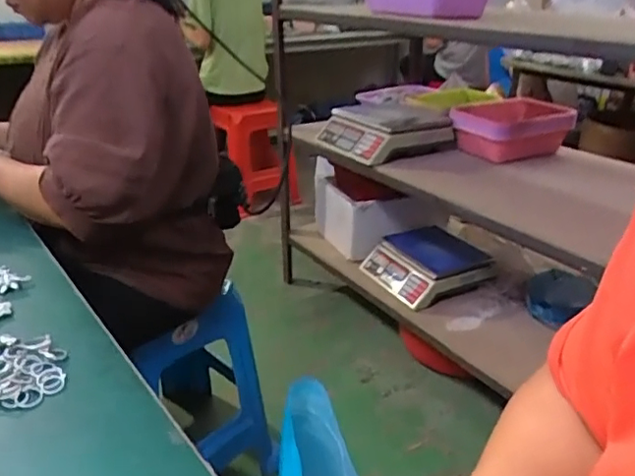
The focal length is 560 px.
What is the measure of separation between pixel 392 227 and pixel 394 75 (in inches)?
51.40

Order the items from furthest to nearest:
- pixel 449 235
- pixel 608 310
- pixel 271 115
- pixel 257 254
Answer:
pixel 271 115 → pixel 257 254 → pixel 449 235 → pixel 608 310

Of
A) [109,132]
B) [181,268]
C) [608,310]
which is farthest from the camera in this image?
[181,268]

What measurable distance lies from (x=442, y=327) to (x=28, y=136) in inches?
39.95

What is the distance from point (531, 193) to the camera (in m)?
1.176

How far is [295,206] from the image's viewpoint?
2211mm

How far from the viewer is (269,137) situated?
2.166m

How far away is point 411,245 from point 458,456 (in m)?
0.564

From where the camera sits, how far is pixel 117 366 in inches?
20.64

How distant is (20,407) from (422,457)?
1007mm

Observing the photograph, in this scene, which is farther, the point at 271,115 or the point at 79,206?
the point at 271,115

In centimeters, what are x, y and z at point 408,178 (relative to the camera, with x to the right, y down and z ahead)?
(20.0, -13.1, 122.7)

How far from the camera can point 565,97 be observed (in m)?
2.197

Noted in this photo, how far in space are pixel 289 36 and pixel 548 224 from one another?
2.836ft

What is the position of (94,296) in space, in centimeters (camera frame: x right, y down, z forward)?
(-36.9, 9.7, 92.4)

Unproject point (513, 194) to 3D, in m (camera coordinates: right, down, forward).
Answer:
(0.414, -0.092, 1.177)

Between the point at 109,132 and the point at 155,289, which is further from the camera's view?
the point at 155,289

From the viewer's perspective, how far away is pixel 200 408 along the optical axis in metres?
1.542

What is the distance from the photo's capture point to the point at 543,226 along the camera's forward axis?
1.134m

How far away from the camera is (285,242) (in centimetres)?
182.8

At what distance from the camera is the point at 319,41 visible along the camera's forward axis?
5.781 ft

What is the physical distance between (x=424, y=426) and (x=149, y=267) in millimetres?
824

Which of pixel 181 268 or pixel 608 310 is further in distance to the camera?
pixel 181 268
